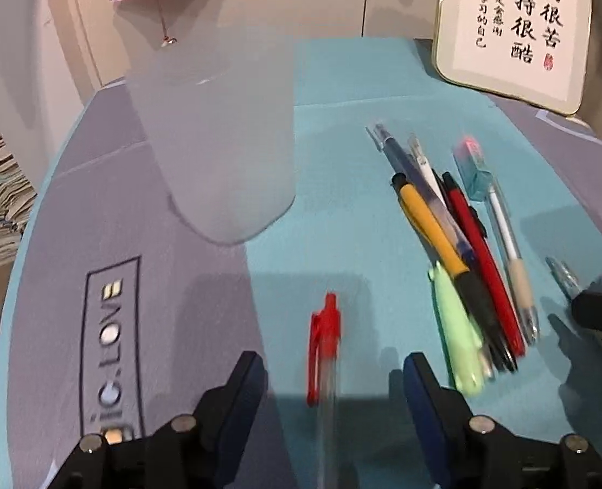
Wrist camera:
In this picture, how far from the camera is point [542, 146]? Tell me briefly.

The camera is separated from point [542, 146] by 9.4 inches.

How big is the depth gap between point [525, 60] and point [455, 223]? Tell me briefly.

The camera's distance to point [525, 60] is greater than its distance to point [455, 223] by 4.0 inches.

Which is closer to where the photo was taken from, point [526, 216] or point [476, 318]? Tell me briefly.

Between point [476, 318] and point [526, 216], the nearer to the camera turns out to be point [476, 318].

